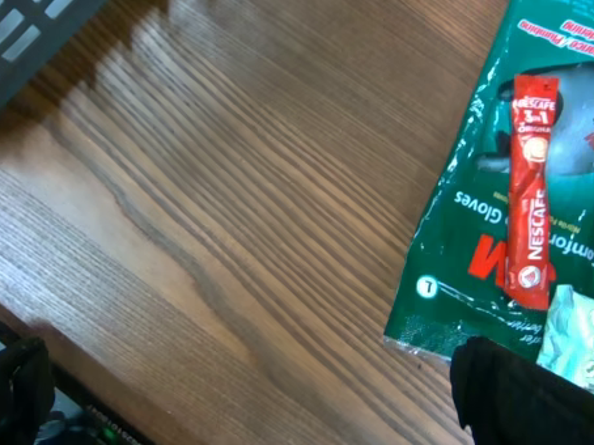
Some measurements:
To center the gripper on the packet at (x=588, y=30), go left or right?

right

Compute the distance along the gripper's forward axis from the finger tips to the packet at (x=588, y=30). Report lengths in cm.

24 cm

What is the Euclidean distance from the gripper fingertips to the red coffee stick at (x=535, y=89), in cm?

29 cm

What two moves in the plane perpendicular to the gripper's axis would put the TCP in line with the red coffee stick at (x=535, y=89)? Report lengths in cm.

19 cm right / 2 cm up

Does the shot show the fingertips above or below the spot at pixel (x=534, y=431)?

above

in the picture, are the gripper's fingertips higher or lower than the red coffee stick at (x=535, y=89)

lower

